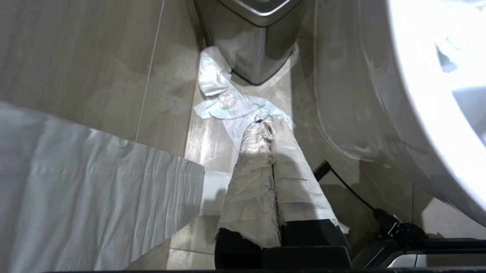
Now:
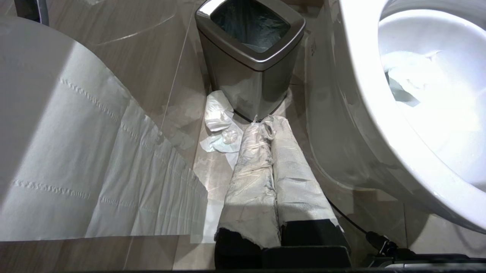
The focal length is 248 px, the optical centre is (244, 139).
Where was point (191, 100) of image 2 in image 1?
[181, 58]
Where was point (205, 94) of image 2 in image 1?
[197, 50]
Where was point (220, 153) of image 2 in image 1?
[216, 120]
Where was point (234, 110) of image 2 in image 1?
[231, 70]
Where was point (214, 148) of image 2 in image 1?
[210, 114]
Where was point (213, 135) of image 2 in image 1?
[208, 99]
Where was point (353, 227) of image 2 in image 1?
[358, 200]
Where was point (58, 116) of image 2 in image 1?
out of view
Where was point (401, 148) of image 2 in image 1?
[448, 143]
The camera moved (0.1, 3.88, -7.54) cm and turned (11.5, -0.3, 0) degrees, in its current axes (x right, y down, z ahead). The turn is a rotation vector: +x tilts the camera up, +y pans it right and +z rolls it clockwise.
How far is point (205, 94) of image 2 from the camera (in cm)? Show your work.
In image 1: (197, 50)
Lens distortion: small
Without the rotation = (197, 50) rotated by (-11.5, 0.3, 0) degrees = (201, 103)
Parallax in y = 103 - 94 = 9 px, too small to triangulate
Depth by eye ~ 75.7 cm
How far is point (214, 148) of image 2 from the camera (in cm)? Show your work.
In image 1: (210, 114)
Lens distortion: small
Without the rotation = (210, 114) rotated by (-11.5, 0.3, 0) degrees = (211, 164)
Parallax in y = 164 - 148 = 16 px
Pixels from centre = 164 - 139 = 25 px
Depth = (focal length * move down - pixels from centre * move ahead) / parallax = (248 * 3.88 - 25 * (-7.54)) / 16 = (962.24 - (-188.5)) / 16 = 1150.74 / 16 = 71.9 cm
